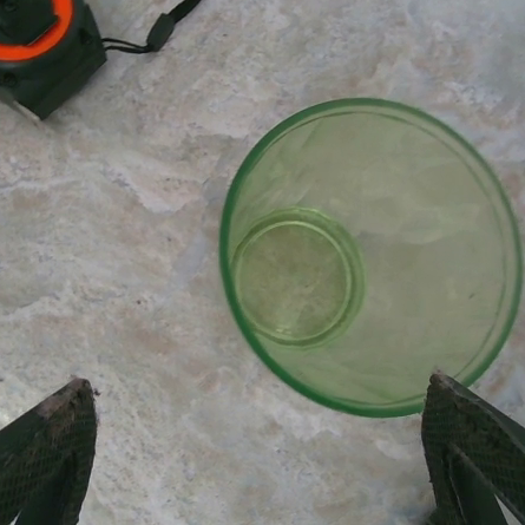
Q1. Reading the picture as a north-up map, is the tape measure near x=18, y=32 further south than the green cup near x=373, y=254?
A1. no

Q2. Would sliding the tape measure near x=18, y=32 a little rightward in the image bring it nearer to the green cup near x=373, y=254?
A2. yes

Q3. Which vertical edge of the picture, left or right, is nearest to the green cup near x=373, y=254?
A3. right

